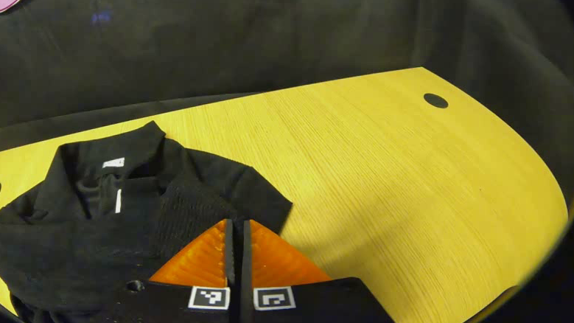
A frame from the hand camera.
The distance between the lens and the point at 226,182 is 23.1 cm.
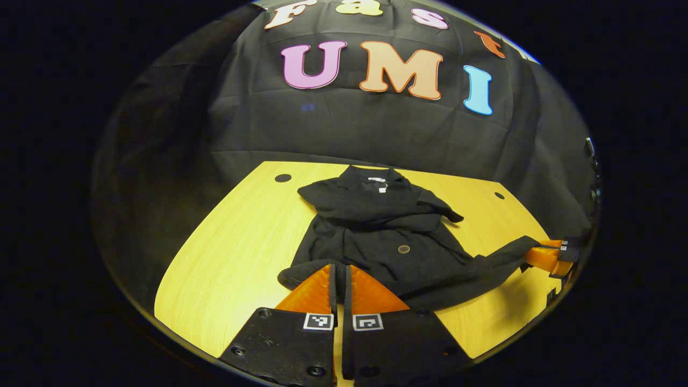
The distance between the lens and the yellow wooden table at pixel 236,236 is 26.2 cm.
